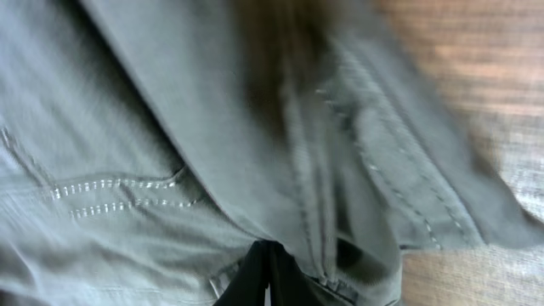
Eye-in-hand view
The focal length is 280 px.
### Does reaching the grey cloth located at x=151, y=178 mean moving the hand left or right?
left

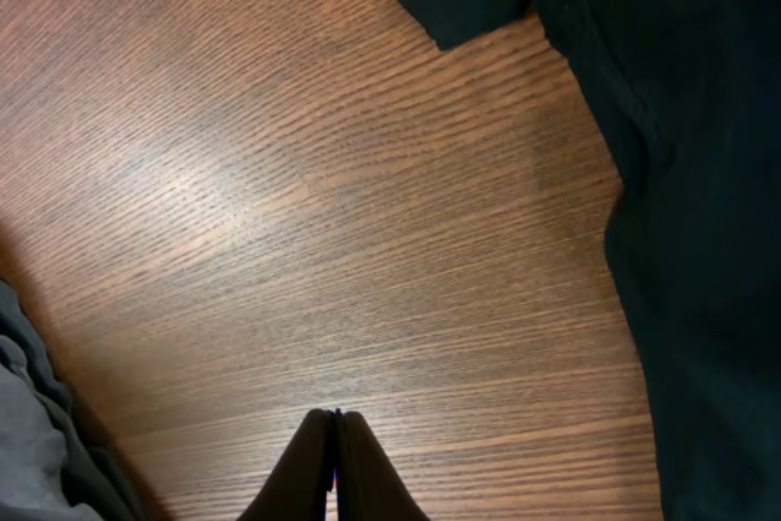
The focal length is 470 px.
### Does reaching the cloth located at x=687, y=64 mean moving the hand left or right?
right

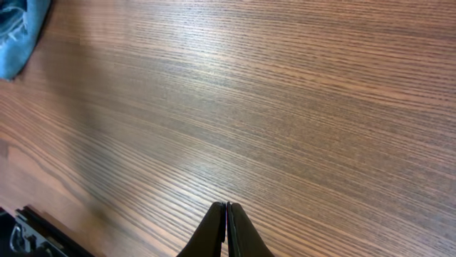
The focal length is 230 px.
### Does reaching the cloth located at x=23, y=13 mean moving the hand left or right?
left

